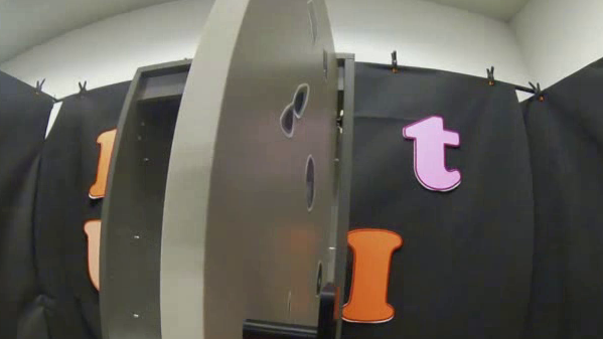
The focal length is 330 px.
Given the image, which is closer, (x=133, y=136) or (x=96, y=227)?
(x=133, y=136)

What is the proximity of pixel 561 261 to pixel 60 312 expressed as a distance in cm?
177.7

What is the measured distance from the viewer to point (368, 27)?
1509 millimetres

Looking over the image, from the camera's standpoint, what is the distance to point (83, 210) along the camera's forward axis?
1041 mm

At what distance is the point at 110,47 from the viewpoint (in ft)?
4.850

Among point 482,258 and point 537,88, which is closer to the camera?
point 482,258

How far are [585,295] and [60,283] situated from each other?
180.5 cm

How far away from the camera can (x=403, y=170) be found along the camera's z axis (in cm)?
97.4

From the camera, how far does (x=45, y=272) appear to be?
0.947 m

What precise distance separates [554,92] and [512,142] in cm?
32.0

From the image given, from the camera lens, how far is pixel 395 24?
4.964 ft

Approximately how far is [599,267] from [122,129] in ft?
3.960

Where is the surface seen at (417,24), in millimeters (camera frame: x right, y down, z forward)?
(564, -925, 1507)

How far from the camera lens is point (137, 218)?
563mm

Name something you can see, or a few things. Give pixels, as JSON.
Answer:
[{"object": "cabinet door", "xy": [247, 216]}]

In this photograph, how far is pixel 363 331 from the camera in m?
0.824

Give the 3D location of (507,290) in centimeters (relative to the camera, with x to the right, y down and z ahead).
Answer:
(64.0, 38.0, 80.3)

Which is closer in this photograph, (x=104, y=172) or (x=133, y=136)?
(x=133, y=136)
